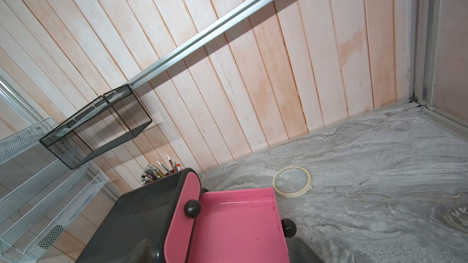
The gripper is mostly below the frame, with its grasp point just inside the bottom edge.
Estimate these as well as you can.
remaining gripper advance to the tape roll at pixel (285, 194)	11 inches
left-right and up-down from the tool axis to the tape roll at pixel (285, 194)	right 6 inches / down 8 inches
